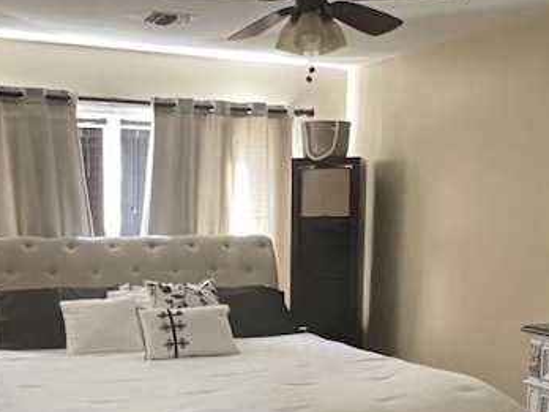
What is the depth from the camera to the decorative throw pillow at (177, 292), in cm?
401.2
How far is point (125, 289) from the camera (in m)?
4.180
